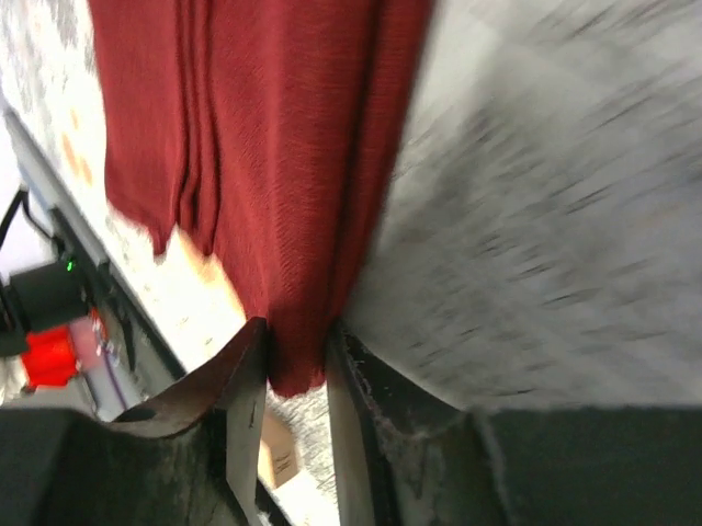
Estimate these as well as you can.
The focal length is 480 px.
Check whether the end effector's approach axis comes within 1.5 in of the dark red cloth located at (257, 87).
nope
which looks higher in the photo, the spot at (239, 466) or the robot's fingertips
the robot's fingertips
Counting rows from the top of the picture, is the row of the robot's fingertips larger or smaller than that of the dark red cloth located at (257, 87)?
larger
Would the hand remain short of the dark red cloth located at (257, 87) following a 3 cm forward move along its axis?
yep
